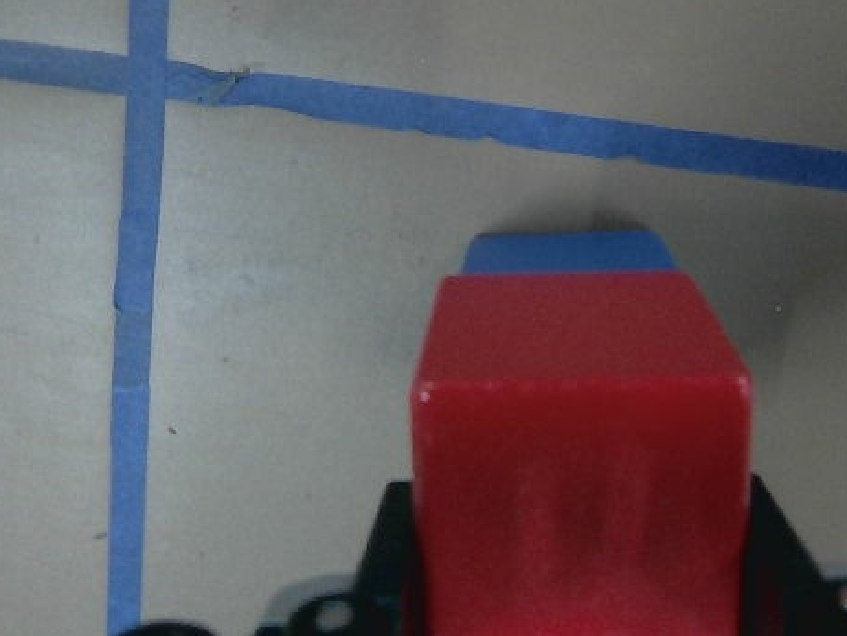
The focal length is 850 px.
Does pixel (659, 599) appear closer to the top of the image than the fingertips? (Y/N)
N
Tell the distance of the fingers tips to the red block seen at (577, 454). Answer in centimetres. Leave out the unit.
4.0
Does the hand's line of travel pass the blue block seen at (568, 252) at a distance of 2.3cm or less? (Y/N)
N
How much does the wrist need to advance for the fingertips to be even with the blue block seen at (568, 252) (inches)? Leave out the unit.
1.8
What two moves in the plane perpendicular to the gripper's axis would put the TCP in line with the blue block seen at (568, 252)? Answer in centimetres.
0.2 to the right, 4.5 up
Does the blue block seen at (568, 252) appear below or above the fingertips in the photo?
above
